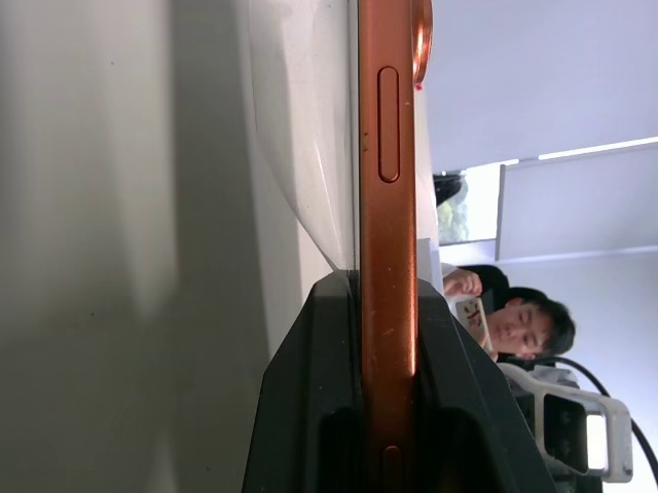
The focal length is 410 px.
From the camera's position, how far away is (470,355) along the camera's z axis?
68 mm

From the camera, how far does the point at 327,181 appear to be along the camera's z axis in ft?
0.30

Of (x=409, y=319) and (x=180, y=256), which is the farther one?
(x=180, y=256)

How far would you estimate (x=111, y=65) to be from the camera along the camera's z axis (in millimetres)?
95

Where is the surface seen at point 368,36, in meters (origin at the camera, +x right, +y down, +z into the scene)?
(0.007, -0.037, 0.070)

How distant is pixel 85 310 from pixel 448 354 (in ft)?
0.23

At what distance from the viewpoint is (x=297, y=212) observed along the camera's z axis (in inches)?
3.76

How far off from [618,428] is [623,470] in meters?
0.02

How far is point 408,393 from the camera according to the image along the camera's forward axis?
6.3 cm

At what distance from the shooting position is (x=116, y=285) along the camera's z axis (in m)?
0.09

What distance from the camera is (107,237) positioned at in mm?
88

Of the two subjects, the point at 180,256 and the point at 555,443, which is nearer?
the point at 180,256

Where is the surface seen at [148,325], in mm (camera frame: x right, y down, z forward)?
(-42, 18, 93)

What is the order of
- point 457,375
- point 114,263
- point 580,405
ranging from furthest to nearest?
1. point 580,405
2. point 114,263
3. point 457,375

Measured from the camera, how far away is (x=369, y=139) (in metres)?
0.07

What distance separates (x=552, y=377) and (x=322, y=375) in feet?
1.03

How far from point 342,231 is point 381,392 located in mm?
37

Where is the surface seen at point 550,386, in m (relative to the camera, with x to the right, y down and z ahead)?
(0.148, 0.094, 0.271)

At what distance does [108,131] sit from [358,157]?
62 mm

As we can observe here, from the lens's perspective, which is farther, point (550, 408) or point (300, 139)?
point (550, 408)

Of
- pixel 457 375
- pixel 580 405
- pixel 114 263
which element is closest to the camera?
pixel 457 375

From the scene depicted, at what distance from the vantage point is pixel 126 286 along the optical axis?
3.54 inches
